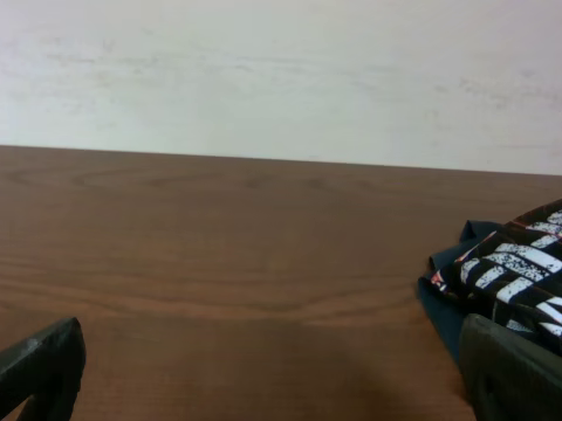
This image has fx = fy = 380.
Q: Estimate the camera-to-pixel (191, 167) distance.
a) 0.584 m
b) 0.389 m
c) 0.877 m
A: a) 0.584 m
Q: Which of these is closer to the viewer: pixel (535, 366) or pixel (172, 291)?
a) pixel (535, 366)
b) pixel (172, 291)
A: a) pixel (535, 366)
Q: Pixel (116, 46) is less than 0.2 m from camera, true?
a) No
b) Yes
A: a) No
